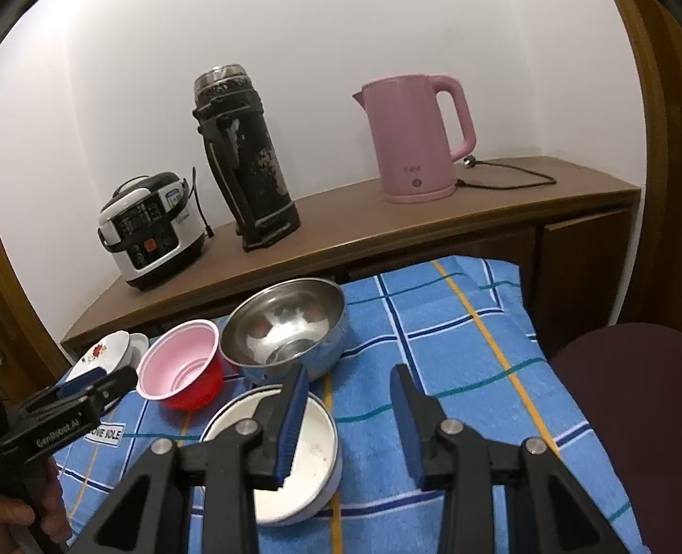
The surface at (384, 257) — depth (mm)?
416
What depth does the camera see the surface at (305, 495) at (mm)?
161
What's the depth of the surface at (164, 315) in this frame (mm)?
431
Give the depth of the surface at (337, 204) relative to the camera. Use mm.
594
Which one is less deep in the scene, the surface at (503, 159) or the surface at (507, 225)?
surface at (507, 225)
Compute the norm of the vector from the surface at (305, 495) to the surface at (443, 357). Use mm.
166
